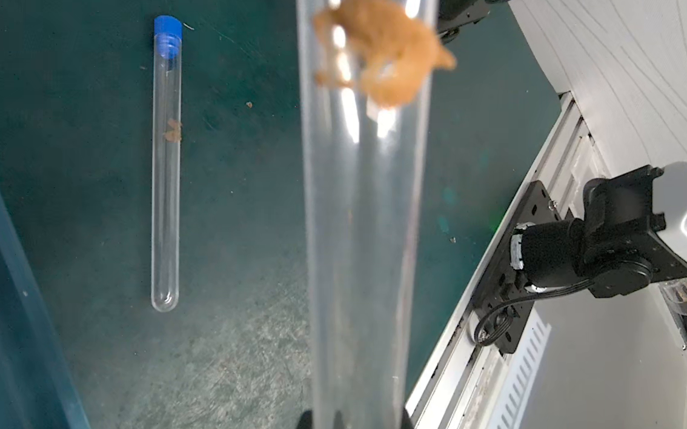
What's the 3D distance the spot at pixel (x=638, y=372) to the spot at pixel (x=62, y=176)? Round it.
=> Looks like 70cm.
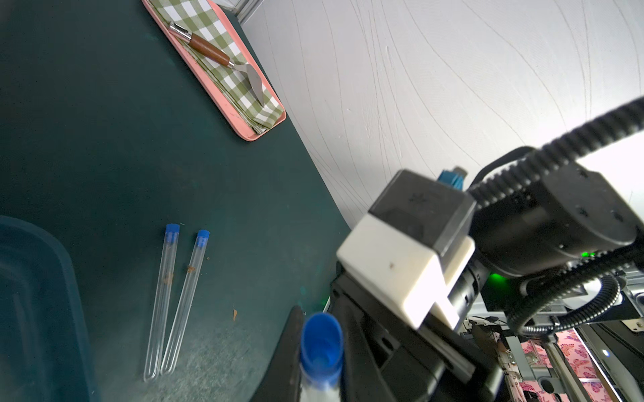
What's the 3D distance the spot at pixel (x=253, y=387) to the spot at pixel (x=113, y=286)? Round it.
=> Looks like 22cm.
